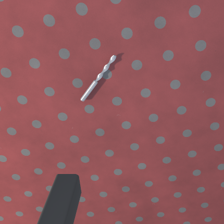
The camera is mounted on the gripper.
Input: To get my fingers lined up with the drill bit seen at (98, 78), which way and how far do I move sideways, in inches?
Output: left 2.4 inches
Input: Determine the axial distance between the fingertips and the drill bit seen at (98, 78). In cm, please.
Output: about 22.1 centimeters
